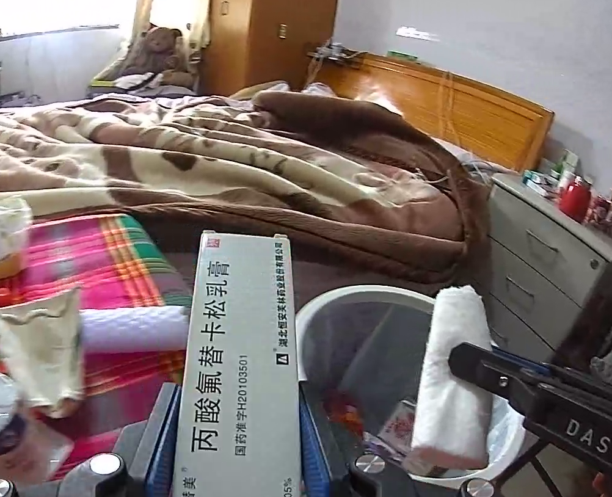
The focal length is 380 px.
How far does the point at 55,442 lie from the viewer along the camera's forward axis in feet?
0.559

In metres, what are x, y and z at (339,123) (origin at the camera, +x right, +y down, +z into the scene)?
(0.119, -0.408, 1.186)

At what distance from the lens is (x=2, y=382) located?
0.466 feet

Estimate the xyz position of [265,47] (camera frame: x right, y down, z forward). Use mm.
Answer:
(-176, -1137, 1895)

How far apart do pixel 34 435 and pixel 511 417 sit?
378mm

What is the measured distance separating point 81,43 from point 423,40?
6.880 ft

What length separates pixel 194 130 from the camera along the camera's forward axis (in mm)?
926

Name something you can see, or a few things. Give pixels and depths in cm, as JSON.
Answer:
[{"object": "bin", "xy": [339, 303], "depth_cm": 38.3}, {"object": "crumpled paper bag", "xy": [40, 346], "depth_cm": 19.8}, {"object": "roll", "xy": [449, 422], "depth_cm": 16.5}, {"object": "long grey-and-purple medicine box", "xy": [239, 395], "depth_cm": 10.0}]

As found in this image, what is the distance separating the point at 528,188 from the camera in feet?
2.951

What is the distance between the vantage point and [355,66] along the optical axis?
5.954 ft

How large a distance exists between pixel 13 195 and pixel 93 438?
0.536 meters

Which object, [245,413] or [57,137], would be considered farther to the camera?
[57,137]

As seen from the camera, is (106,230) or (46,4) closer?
(106,230)

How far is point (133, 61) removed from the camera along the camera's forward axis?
2.083 metres

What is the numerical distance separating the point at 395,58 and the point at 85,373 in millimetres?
1811

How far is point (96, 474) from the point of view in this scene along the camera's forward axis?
0.206 feet

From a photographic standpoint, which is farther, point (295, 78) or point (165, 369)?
point (295, 78)

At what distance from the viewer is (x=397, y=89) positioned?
63.75 inches
